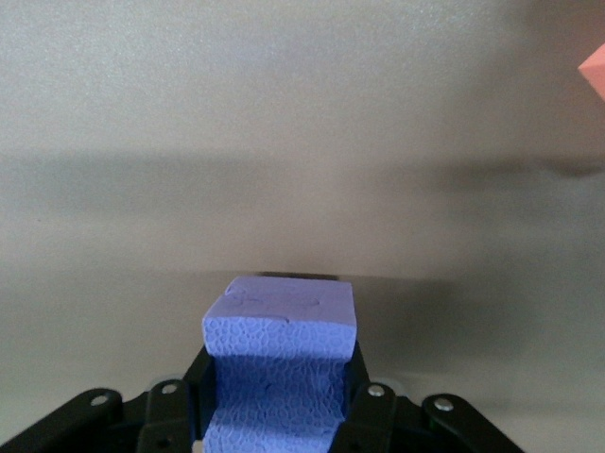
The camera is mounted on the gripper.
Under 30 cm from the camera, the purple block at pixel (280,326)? yes
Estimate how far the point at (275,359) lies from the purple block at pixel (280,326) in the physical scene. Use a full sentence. The distance of the purple block at pixel (280,326) from the point at (275,359) is about 1.3 cm.
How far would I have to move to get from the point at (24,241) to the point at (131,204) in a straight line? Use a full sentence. The point at (131,204) lies at a distance from the point at (24,241) of about 6.9 cm.
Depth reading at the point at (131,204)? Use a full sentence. The point at (131,204) sits 19.2 cm from the camera.
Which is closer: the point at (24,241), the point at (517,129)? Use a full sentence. In the depth comparison of the point at (24,241) and the point at (517,129), the closer one is the point at (517,129).
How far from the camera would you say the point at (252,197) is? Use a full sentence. Seen from the camera, the point at (252,197) lies at a depth of 18.8 cm.
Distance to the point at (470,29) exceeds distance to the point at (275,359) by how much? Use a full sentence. The extra depth of the point at (470,29) over the point at (275,359) is 3.0 cm.
